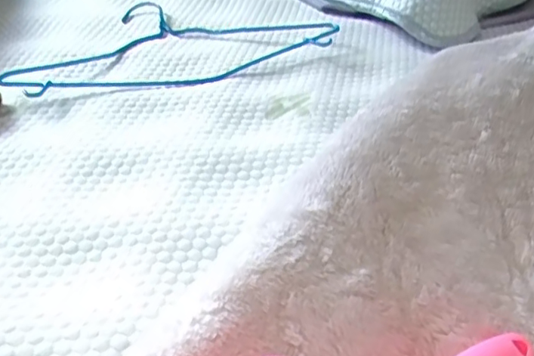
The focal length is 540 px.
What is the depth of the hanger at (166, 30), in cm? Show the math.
Opposite edges: (16, 68), (328, 47)
True size ≈ 39.8 cm
Apparent size = √((328 - 16)² + (68 - 47)²) = 313 px
Distance from the camera = focal length · true size / apparent size = 540 · 39.8 / 313 = 68.7 cm
